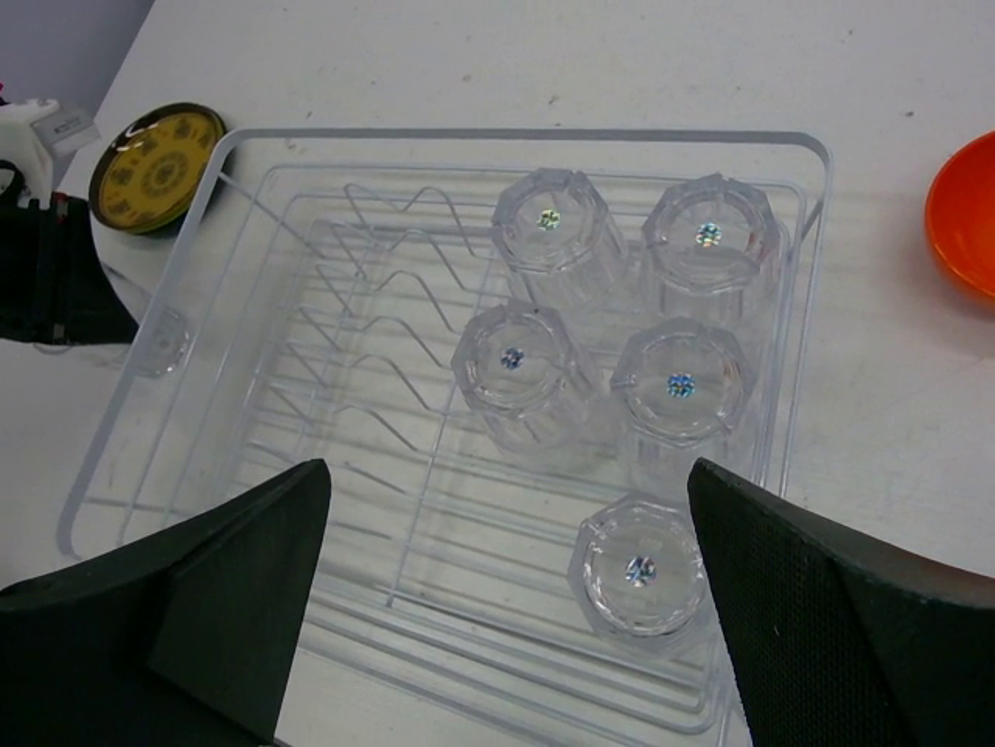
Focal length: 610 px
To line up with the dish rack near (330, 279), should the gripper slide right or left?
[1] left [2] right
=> [1]
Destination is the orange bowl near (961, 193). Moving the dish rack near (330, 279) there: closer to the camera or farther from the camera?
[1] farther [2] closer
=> [2]
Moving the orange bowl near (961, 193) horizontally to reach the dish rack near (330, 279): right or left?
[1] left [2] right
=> [1]
